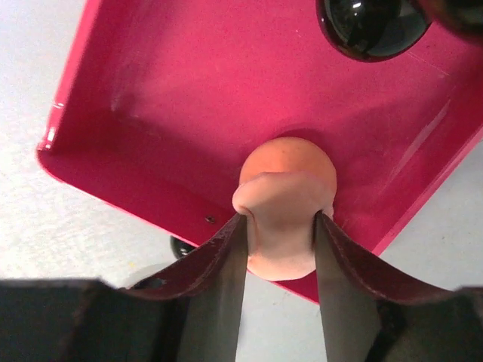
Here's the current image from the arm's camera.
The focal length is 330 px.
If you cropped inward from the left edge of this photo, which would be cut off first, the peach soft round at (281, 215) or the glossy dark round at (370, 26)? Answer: the peach soft round
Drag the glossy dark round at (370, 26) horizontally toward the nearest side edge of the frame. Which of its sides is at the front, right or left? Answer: right
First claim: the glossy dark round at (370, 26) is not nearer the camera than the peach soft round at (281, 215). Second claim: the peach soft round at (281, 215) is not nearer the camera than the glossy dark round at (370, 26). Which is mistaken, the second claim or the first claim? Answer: the first claim
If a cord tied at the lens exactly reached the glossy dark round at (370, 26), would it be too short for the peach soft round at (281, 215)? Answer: yes
